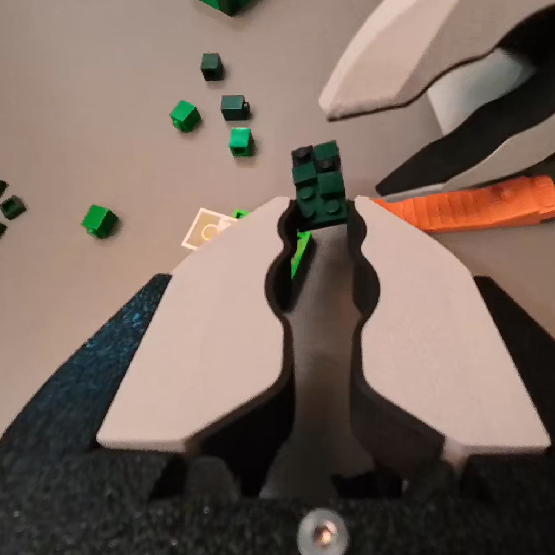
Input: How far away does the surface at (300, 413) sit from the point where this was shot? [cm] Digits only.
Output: 15.2
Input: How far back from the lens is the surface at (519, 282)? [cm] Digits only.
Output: 15.1
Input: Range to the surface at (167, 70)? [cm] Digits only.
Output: 21.0
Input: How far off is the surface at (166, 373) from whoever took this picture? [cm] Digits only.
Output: 7.7
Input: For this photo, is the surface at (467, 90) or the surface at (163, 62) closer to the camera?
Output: surface at (467, 90)
